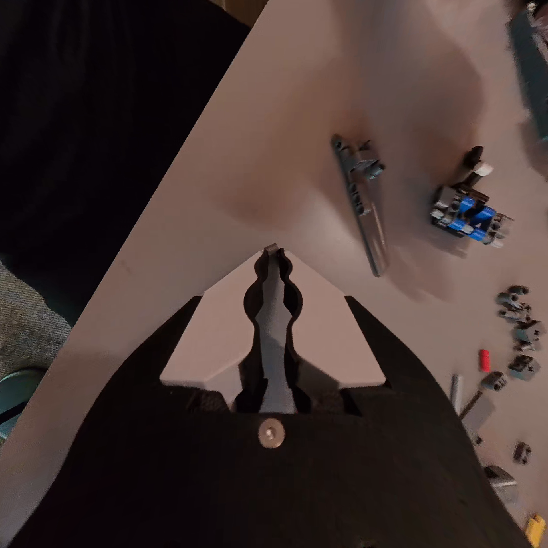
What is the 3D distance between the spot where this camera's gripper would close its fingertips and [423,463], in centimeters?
12.3

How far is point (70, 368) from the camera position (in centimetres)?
14.3

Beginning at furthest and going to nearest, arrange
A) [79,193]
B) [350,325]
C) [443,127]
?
[79,193]
[443,127]
[350,325]

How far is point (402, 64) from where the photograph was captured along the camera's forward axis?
0.581 ft

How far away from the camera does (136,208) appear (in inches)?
10.54

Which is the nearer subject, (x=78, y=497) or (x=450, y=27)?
(x=78, y=497)

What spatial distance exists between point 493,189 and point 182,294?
249 mm

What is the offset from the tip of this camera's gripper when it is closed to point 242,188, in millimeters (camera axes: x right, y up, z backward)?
(-22, 45, -8)

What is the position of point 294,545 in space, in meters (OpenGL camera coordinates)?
(0.003, -0.043, -0.036)

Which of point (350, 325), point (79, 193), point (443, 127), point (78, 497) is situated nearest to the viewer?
point (78, 497)

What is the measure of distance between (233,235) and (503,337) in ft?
0.72

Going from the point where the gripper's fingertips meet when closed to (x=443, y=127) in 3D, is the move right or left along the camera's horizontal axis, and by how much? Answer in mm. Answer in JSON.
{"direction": "right", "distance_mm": 131}

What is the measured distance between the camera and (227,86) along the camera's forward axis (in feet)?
0.53

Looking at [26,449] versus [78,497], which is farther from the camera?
[26,449]

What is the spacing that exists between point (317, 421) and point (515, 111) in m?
0.28

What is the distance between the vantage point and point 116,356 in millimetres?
147

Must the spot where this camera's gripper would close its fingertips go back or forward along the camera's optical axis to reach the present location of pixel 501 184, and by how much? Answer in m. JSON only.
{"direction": "forward", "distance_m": 0.030}

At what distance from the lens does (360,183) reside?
0.535ft

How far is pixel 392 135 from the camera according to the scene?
174 millimetres

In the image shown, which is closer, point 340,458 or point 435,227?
point 340,458

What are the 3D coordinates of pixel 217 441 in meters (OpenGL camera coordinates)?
(-0.012, -0.035, -0.048)

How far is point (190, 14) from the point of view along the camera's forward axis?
28.2 cm

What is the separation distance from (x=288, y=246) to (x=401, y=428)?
0.406ft

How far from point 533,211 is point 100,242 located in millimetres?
425

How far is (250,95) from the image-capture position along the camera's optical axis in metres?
0.16

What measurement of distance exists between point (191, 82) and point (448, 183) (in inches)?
11.56

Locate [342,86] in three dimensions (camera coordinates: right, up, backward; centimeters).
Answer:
(5.1, 13.9, -17.1)
